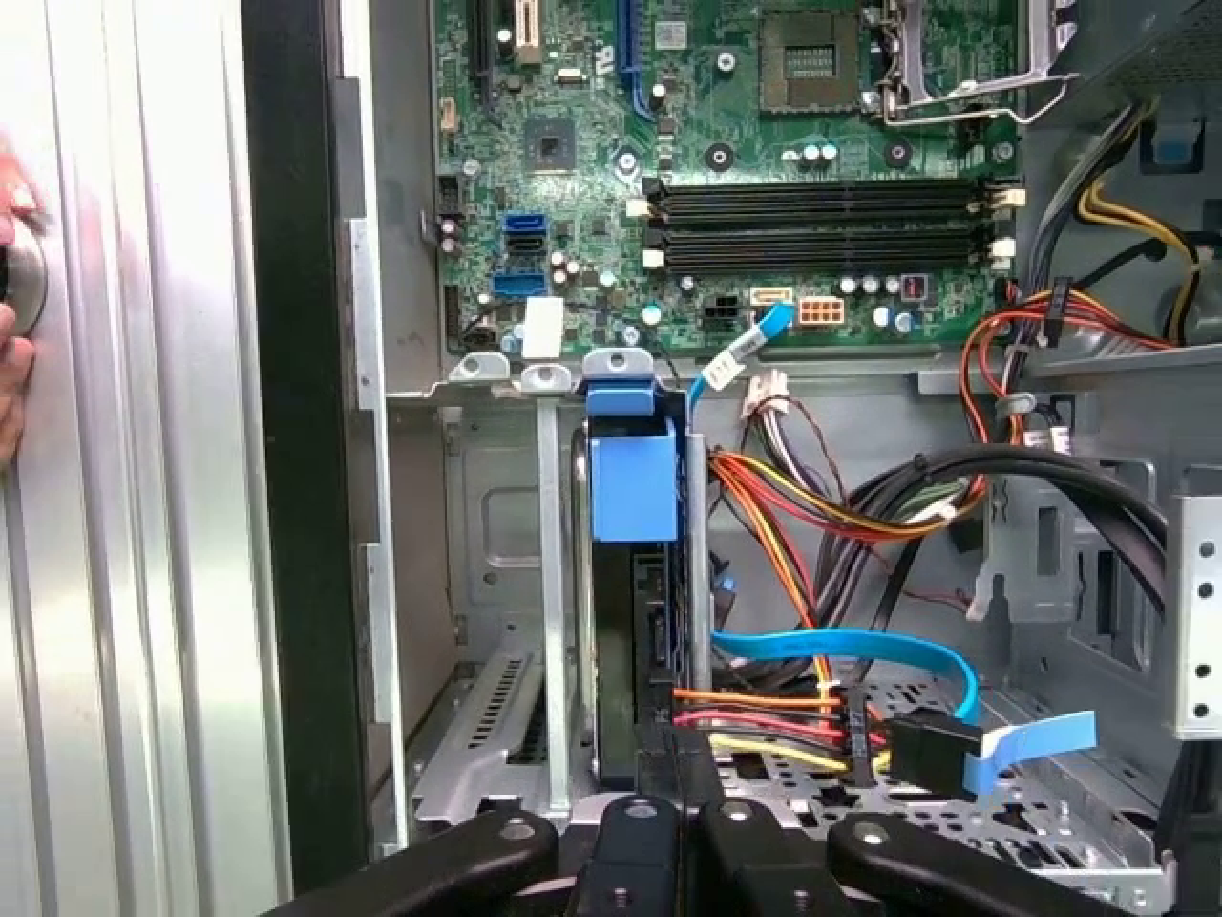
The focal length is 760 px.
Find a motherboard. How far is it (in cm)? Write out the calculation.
Position in the image: (673, 167)
Endpoints: (440, 178), (1014, 178)
Apparent size = 1014 - 440 = 574 px
Physical size: about 23.6 cm
Distance = focal length * physical size / apparent size = 760 * 23.6 / 574 = 31.2 cm
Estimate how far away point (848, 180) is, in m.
0.32
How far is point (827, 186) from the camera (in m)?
0.31
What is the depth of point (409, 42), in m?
0.30
